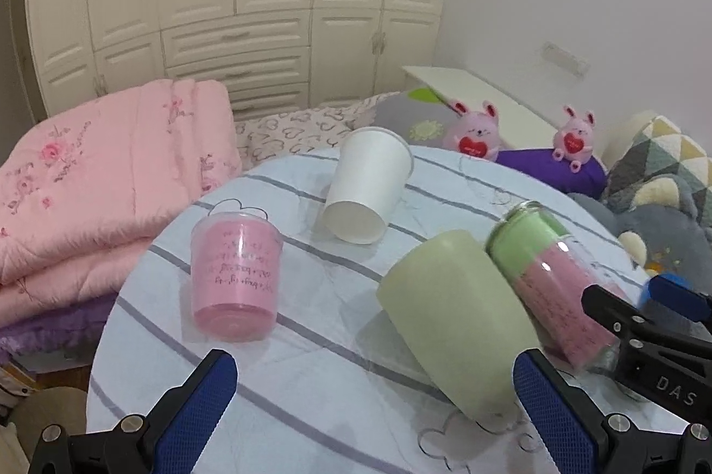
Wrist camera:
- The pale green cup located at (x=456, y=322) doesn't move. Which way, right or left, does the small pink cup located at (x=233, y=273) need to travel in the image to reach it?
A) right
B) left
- A
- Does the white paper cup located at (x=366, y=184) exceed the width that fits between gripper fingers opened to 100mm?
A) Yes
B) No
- B
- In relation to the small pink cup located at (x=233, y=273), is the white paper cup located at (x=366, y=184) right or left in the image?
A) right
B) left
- A
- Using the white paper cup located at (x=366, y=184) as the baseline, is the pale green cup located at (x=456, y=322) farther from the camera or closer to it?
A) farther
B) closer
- B
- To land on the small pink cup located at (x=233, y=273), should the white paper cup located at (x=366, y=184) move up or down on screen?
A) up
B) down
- B
